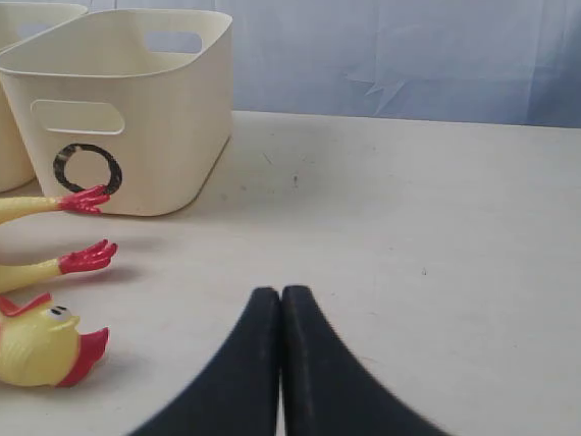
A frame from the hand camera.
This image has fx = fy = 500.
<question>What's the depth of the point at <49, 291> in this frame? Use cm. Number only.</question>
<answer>39.4</answer>
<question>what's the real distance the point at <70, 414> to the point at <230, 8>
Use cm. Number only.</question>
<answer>61.4</answer>
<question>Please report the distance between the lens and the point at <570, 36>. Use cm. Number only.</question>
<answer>67.0</answer>
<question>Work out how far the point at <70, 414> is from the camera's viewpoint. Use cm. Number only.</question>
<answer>30.8</answer>
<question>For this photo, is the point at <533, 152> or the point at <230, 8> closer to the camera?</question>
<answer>point at <533, 152></answer>
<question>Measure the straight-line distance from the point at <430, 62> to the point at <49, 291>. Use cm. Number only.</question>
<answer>58.7</answer>
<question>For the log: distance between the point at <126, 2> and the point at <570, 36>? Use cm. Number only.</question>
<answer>64.4</answer>
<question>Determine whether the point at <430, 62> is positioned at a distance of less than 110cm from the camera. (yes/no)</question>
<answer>Yes</answer>
